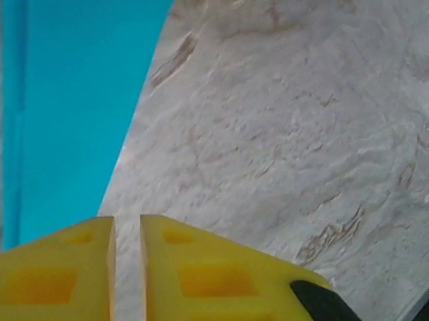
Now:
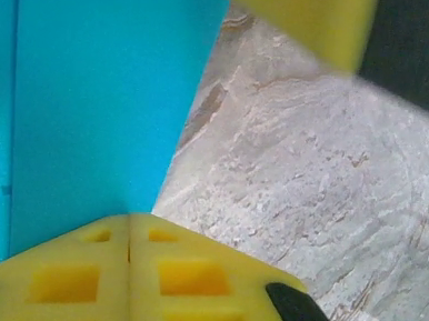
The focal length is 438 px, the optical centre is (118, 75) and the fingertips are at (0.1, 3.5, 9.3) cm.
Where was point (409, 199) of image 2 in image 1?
[391, 141]
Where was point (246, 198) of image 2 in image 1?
[224, 120]
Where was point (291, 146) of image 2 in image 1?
[259, 84]
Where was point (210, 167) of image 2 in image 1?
[191, 94]
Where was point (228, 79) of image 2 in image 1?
[197, 31]
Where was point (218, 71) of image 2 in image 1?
[189, 25]
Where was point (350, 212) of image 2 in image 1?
[327, 145]
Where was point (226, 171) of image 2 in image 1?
[204, 98]
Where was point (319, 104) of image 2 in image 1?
[280, 53]
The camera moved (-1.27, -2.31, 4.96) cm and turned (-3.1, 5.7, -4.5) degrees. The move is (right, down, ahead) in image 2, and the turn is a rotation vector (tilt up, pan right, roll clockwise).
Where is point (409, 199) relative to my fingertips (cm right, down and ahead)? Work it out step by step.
In image 1: (391, 141)
Lens distortion: small
Without the rotation = (391, 141) rotated by (3.1, -5.7, 4.5) degrees = (327, 132)
Disparity in x = 327 - 409 = -82 px
Pixels from centre = 327 - 118 = 209 px
Depth = (focal length * move right - pixels from centre * move ahead) / disparity = (438 * (-1.27) - 209 * 4.96) / (-82) = (-556.26 - 1036.64) / (-82) = -1592.9 / (-82) = 19.4 cm
Right of the camera ~ 13.0 cm
Down from the camera ~ 5.6 cm
Offset = (right, down, depth) - fingertips = (13.0, 5.6, 19.4) - (0.1, 3.5, 9.3) = (12.9, 2.1, 10.1) cm
Between the fingers? no
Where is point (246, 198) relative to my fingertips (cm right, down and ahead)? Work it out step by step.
In image 1: (224, 120)
Lens distortion: small
Without the rotation = (224, 120) rotated by (3.1, -5.7, 4.5) degrees = (176, 102)
Disparity in y = 102 - 198 = -96 px
Pixels from centre = 102 - 75 = 27 px
Depth = (focal length * move down - pixels from centre * move ahead) / disparity = (438 * (-2.31) - 27 * 4.96) / (-96) = (-1011.78 - 133.92) / (-96) = -1145.7 / (-96) = 11.9 cm
Right of the camera = (x - centre x) * depth / focal length = (246 - 118) * 11.9 / 438 = 3.5 cm
Down from the camera = (y - centre y) * depth / focal length = (198 - 75) * 11.9 / 438 = 3.3 cm
Offset = (right, down, depth) - fingertips = (3.5, 3.3, 11.9) - (0.1, 3.5, 9.3) = (3.4, -0.2, 2.6) cm
Between the fingers? no
